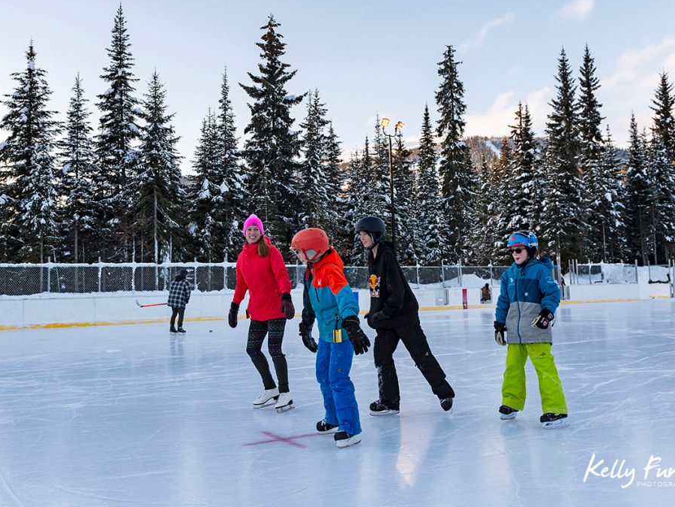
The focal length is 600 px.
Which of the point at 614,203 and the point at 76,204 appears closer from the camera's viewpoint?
the point at 76,204

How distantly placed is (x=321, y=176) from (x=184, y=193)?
8.60 meters

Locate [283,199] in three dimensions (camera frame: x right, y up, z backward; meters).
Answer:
(-3.07, 3.04, -33.87)

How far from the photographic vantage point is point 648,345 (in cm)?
992

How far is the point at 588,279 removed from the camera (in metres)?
30.0

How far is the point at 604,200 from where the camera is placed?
151ft

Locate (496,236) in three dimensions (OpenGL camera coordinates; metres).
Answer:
(11.81, 1.23, -44.75)

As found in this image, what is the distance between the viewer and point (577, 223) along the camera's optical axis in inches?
1603

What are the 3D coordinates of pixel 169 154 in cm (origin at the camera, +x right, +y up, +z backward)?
(-956, 562, -3408)

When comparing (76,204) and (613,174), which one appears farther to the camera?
(613,174)

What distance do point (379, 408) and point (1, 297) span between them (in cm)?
1561

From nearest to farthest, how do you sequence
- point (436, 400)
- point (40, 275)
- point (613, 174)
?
point (436, 400)
point (40, 275)
point (613, 174)

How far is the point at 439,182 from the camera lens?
163 ft

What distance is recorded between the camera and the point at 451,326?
15.3m

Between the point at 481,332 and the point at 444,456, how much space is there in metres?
9.76

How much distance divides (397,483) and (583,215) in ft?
137

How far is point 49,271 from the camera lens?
59.8 ft

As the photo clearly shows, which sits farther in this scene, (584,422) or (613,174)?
(613,174)

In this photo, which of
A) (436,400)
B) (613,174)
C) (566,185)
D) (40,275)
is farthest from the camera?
(613,174)

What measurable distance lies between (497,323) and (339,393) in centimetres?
145

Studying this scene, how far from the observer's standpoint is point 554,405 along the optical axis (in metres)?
4.46

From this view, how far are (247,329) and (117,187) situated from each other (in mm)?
22727

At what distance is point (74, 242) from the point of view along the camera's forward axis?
117 feet
